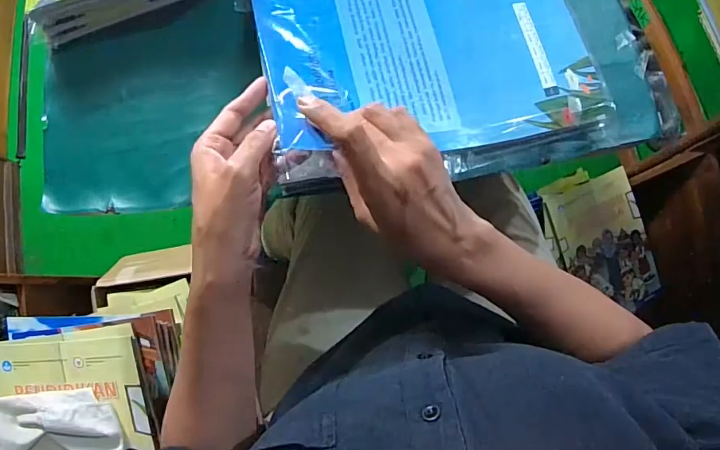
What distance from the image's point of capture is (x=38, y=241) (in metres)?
1.096

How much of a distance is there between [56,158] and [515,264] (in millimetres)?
414

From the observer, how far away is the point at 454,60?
1.317 feet

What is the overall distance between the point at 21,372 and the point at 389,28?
565 millimetres

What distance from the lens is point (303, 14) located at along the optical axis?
406 mm

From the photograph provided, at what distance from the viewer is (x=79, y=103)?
409mm

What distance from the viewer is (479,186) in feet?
1.955

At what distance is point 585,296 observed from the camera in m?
0.344

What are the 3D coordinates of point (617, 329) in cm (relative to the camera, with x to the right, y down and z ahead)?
(20.7, 9.0, 34.8)

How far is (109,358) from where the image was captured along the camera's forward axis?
49.4 centimetres

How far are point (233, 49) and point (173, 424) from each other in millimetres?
336

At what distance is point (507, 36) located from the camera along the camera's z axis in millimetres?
405

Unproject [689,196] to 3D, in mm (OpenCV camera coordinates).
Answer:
(646, -15, 791)

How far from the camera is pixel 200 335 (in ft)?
1.064

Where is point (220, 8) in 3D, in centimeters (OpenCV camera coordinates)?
(-12.9, -20.5, 42.0)
